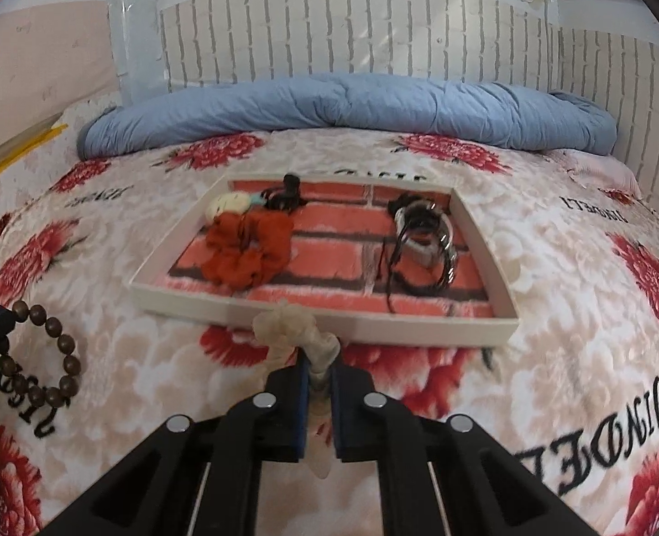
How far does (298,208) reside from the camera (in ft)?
1.174

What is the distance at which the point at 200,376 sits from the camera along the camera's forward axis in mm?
182

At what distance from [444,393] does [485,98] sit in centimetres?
85.8

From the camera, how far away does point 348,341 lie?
207 millimetres

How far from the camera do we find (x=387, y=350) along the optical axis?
0.206m

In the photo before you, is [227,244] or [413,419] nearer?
[413,419]

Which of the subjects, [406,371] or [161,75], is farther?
[161,75]

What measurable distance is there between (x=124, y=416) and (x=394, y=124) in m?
0.798

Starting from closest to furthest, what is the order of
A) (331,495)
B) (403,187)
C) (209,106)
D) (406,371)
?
1. (331,495)
2. (406,371)
3. (403,187)
4. (209,106)

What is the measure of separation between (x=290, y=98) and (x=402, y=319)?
70.5 cm

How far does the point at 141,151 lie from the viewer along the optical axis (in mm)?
715

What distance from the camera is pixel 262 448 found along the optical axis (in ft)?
0.197

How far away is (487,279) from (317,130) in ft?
2.020

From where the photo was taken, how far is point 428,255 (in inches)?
10.19

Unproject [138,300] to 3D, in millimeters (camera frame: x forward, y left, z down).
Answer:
(214, 175, 29)

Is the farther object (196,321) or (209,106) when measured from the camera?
(209,106)

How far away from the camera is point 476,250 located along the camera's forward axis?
0.276 m

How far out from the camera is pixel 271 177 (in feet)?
1.239

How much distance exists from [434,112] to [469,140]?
0.132 metres

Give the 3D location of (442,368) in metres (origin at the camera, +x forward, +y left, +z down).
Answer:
(0.191, -0.086, 0.075)

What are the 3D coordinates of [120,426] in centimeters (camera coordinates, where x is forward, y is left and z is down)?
(13.9, 15.3, 11.7)

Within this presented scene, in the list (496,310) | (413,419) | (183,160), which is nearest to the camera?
(413,419)

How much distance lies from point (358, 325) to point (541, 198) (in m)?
0.474
